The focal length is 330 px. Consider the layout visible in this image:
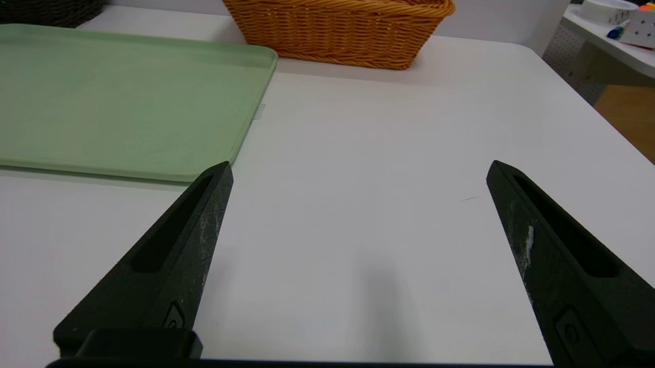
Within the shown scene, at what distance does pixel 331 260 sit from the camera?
0.216 metres

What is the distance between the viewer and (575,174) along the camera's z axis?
0.303 m

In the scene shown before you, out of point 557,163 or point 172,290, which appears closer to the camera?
point 172,290

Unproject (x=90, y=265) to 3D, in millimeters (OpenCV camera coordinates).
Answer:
(-146, 48, 201)

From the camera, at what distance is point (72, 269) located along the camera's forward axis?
0.648 feet

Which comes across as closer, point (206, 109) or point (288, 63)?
point (206, 109)

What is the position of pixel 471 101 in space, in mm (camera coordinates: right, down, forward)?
(168, -101, 393)

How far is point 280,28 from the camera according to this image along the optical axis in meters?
0.413

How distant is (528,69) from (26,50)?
25.97 inches

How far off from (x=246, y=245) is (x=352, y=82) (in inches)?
10.35

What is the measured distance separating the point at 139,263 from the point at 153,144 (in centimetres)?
24.2

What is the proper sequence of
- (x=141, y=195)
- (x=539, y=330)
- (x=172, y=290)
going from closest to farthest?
(x=172, y=290) < (x=539, y=330) < (x=141, y=195)

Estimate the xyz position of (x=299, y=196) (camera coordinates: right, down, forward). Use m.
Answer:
(-0.024, 0.008, 0.256)

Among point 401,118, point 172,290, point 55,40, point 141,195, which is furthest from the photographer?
point 55,40

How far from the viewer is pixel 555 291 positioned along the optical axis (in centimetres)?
7.9

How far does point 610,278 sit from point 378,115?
29.7cm

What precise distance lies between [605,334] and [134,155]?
30.6cm

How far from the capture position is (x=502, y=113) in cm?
37.7

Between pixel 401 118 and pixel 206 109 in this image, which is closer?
pixel 206 109

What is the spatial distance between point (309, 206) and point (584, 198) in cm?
23.3

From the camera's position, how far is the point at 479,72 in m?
0.461

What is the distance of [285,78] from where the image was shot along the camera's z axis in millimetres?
398

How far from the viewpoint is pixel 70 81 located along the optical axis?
35.1cm
